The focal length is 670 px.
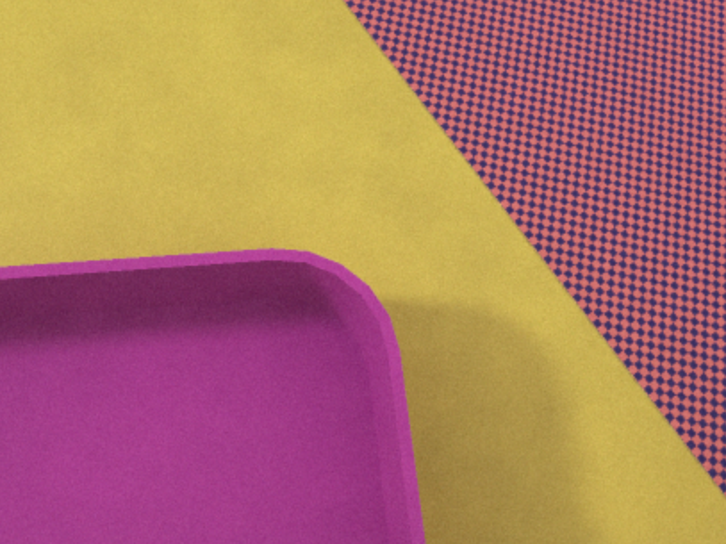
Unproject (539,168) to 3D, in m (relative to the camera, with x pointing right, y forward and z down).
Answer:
(0.296, 1.129, -0.173)

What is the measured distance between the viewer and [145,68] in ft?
0.83

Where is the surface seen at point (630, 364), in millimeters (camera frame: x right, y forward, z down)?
(418, 1043, 145)

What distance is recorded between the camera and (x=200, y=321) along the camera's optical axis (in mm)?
224

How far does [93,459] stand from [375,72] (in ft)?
0.57

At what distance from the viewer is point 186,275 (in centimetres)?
19.6

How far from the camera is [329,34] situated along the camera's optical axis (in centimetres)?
26.9

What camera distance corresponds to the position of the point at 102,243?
0.23m

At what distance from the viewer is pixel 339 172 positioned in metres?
0.25

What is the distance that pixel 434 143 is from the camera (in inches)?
10.24

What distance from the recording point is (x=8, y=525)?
19.8cm

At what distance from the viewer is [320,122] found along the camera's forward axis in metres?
0.26

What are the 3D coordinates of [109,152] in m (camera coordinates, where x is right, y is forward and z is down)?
(-0.092, 0.242, -0.043)
